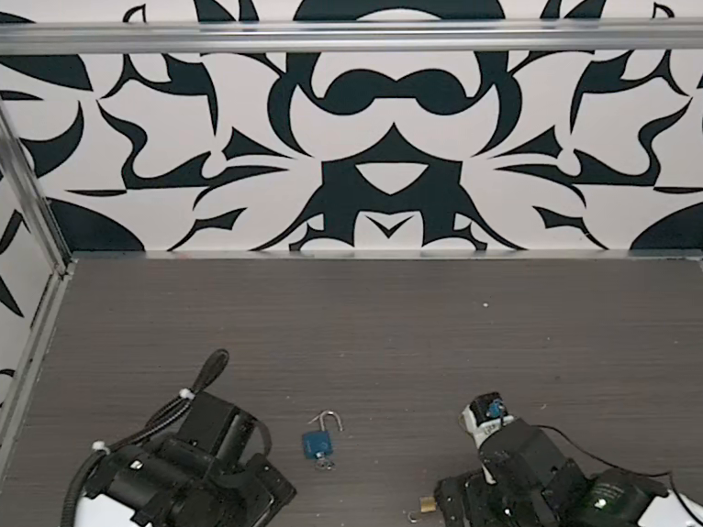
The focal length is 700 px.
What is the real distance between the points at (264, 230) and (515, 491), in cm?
74.3
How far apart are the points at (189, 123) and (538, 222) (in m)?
0.618
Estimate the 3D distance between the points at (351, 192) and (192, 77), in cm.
31.4
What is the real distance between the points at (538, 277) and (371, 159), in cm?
36.7
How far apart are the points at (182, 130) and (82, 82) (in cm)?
15.5
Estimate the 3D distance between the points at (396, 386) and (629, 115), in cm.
55.4
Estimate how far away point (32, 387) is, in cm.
109.2
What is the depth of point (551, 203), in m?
1.210
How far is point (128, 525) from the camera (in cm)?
52.0
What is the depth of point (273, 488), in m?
0.738
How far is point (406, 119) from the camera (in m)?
1.080
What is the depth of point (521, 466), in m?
0.640
